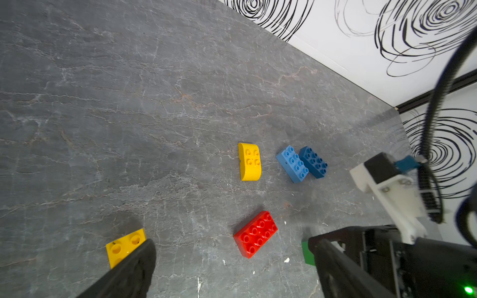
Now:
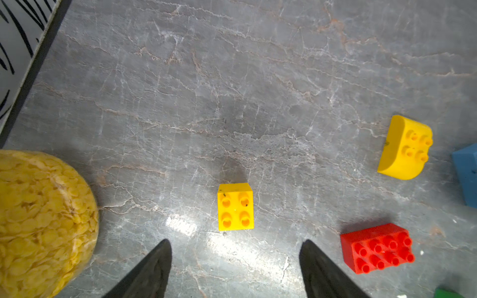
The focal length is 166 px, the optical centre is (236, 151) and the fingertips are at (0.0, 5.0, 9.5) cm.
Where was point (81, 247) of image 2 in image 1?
out of view
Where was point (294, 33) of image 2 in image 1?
[157, 105]
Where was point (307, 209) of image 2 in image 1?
[202, 227]
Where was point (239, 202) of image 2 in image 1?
[130, 243]
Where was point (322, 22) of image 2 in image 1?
[176, 96]
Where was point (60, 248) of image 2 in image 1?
out of view
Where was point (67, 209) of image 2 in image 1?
out of view
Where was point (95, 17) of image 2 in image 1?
out of view
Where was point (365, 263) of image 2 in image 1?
[251, 246]
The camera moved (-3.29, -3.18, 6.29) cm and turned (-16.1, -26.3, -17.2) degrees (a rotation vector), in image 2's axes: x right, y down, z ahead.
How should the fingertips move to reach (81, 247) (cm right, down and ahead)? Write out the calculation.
Same point in image 1: out of view, so can't triangulate
Depth ≈ 15.0 cm
Right of the camera ≈ -14.0 cm
Down from the camera ≈ 8.2 cm
Offset = (right, down, depth) − fingertips = (-14.0, 8.2, 15.0) − (0.0, 5.0, 9.5) = (-14.0, 3.2, 5.5) cm
Is that point where the fingertips would close? no
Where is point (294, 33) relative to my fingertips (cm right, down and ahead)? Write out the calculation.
Same point in image 1: (157, 105)
Lens distortion: small
Without the rotation = (157, 105) rotated by (16.1, 26.3, 17.2) degrees = (258, 44)
Shift in x = 258 − 294 = -36 px
Pixels from centre = 258 − 236 = 22 px
Depth = (focal length × move right − pixels from centre × move ahead) ÷ shift = (166 × (-3.29) − 22 × 6.29) ÷ (-36) = (-546.14 − 138.38) ÷ (-36) = -684.52 ÷ (-36) = 19.0 cm
Right of the camera ≈ 6.6 cm
Down from the camera ≈ -12.6 cm
Offset = (right, down, depth) − fingertips = (6.6, -12.6, 19.0) − (0.0, 5.0, 9.5) = (6.6, -17.6, 9.5) cm
Is that point where the fingertips would close? no
